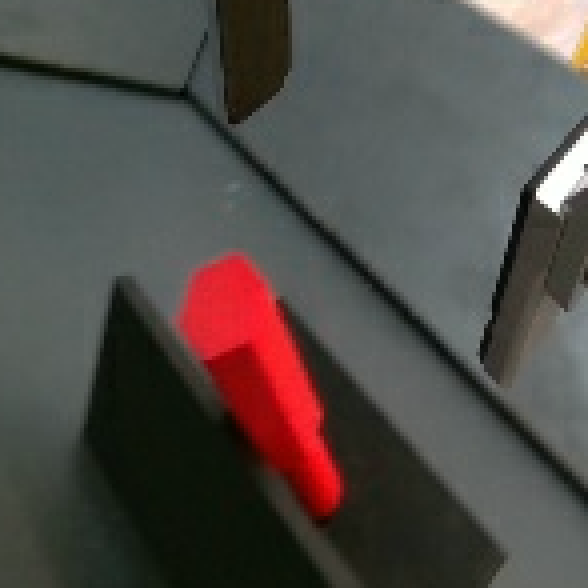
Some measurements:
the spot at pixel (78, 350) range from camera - 254mm
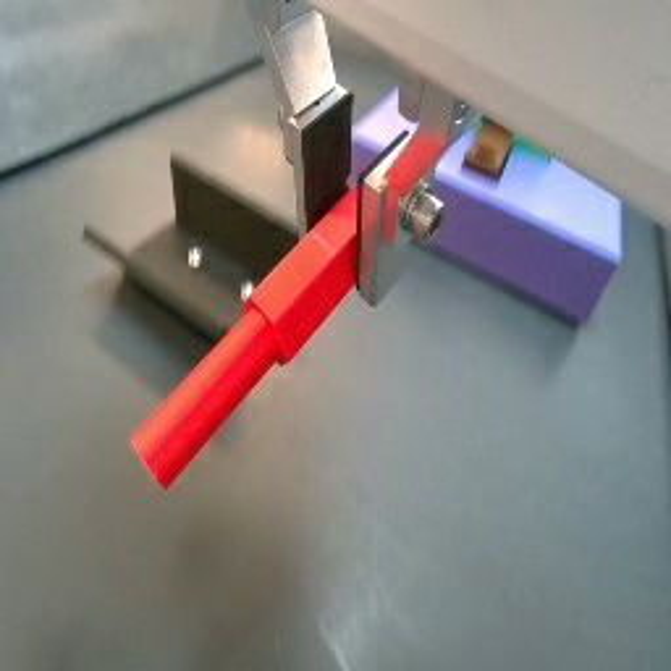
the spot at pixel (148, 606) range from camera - 185mm
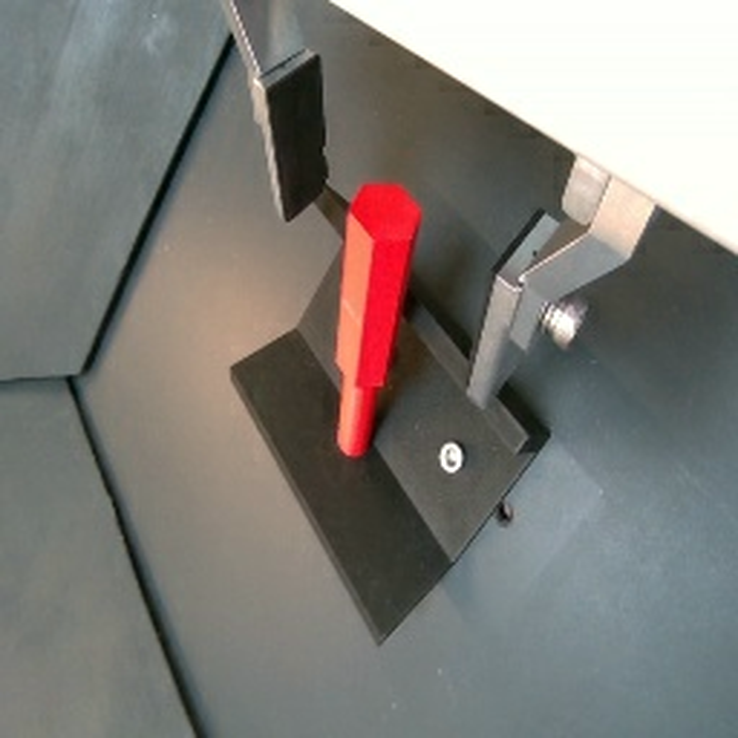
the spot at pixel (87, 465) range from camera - 332mm
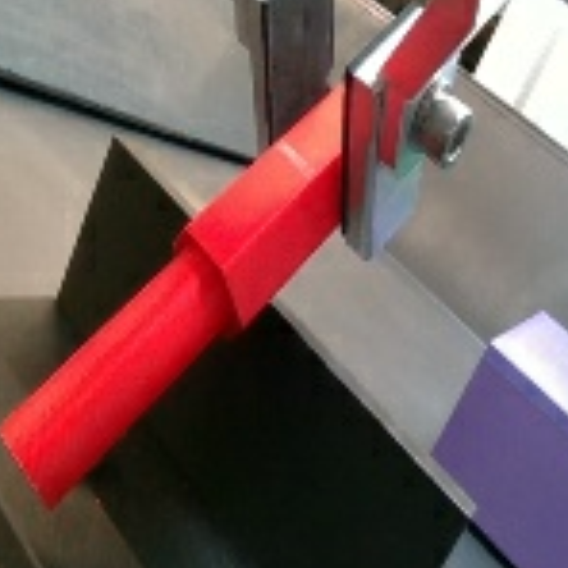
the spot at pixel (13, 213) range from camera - 219mm
